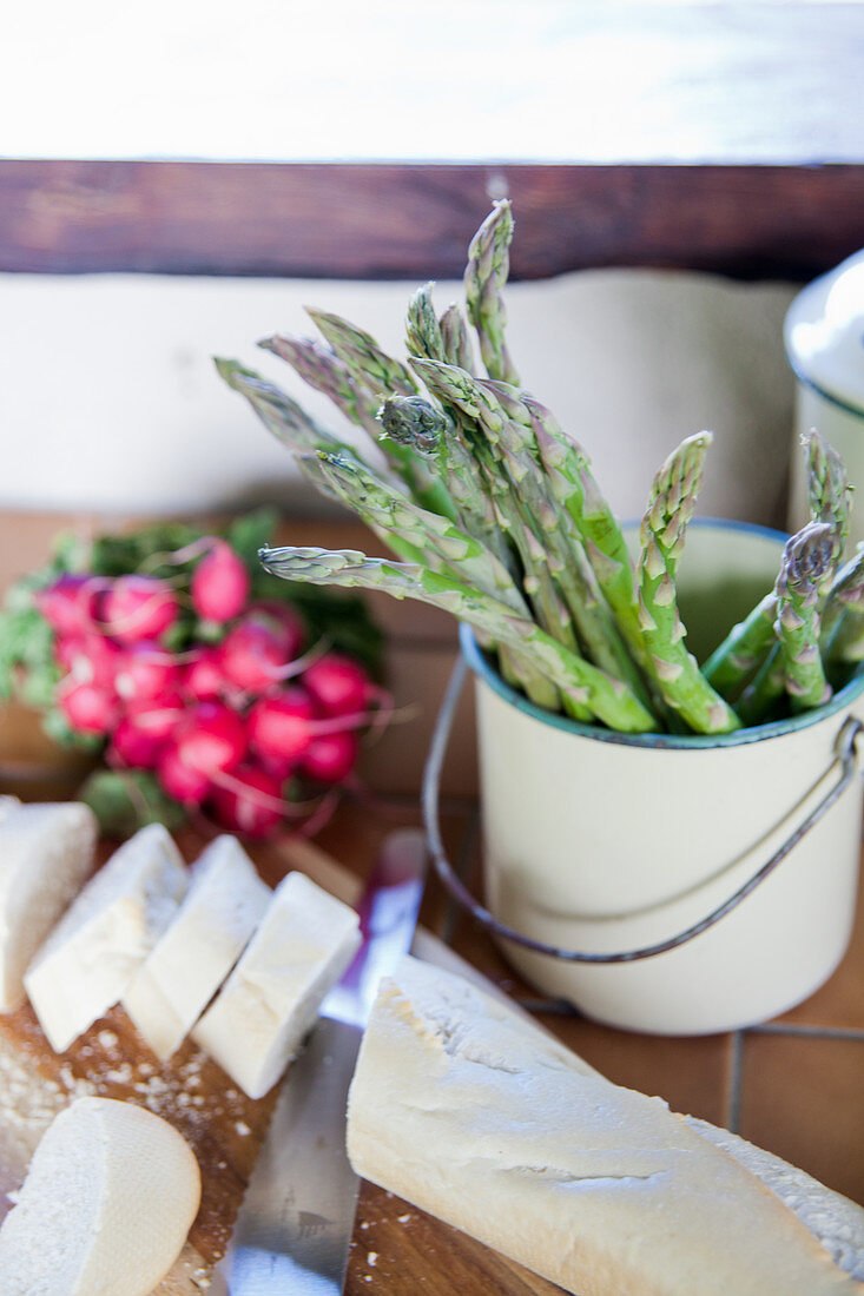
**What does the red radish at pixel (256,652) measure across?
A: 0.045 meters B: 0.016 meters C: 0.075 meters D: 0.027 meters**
D

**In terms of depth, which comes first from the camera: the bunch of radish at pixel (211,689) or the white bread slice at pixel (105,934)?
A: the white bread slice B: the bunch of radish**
A

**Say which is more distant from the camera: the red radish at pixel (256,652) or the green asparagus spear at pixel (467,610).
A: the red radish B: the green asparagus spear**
A

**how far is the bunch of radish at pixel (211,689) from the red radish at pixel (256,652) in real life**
0.025 meters

